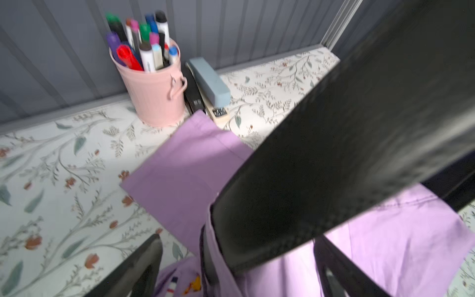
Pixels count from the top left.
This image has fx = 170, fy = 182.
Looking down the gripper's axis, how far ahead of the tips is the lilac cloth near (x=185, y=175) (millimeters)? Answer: 169
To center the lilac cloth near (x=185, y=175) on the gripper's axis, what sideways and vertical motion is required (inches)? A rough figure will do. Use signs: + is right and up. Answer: -3, -3
